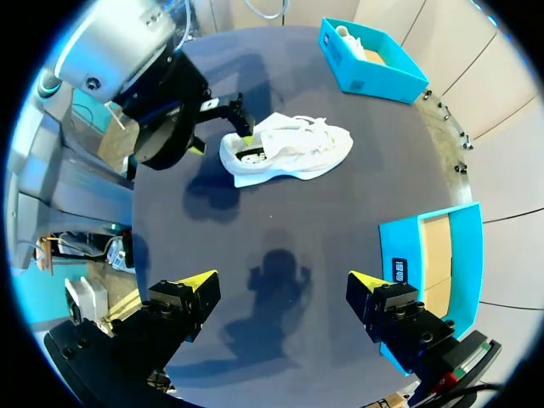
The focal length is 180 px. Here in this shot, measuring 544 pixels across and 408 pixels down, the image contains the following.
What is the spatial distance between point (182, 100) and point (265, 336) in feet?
1.464

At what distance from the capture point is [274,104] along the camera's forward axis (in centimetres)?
43.1

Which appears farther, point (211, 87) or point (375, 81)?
point (211, 87)

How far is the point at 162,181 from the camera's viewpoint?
38.9cm

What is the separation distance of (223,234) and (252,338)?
0.841 feet

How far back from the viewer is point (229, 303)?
1.136 ft

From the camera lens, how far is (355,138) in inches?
16.54

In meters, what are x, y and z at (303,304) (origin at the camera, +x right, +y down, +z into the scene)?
(0.042, 0.208, 0.351)

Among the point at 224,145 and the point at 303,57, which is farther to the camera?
the point at 303,57

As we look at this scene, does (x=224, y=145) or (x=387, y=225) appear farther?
(x=387, y=225)

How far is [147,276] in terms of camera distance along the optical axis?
1.132 ft

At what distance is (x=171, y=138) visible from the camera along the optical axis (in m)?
0.120

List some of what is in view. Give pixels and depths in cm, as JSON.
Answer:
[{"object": "open blue shoebox", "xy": [430, 256], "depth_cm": 36.8}]

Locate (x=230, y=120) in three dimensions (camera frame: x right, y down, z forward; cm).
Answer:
(-6.3, -10.6, 18.8)

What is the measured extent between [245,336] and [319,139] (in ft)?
1.485

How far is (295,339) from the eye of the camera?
0.335 m

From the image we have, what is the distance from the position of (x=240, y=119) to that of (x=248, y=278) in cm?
30.6

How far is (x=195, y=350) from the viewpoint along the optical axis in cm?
31.6
